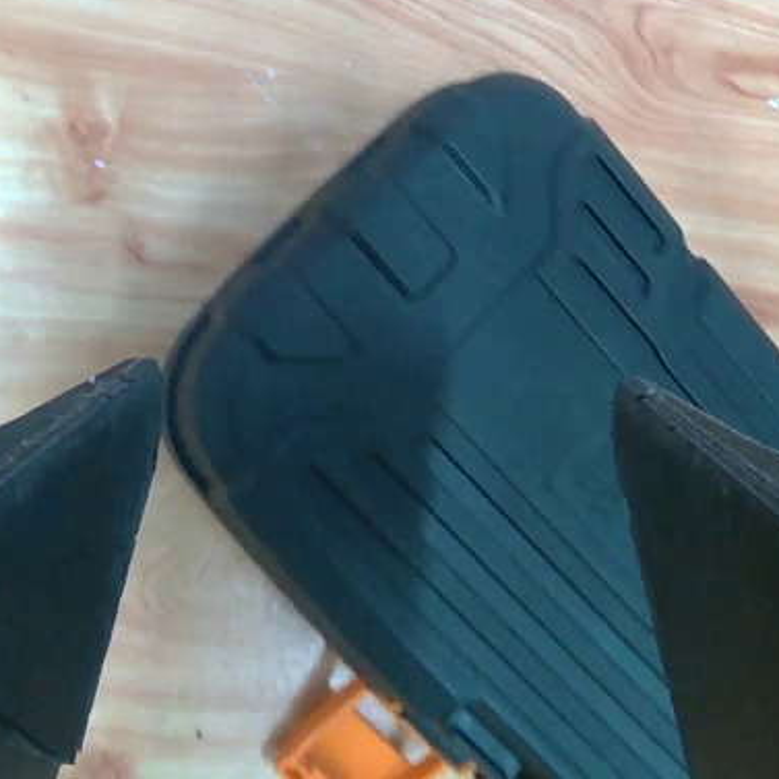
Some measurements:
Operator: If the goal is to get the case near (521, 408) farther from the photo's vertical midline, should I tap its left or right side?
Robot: left
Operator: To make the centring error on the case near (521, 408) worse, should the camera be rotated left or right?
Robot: left
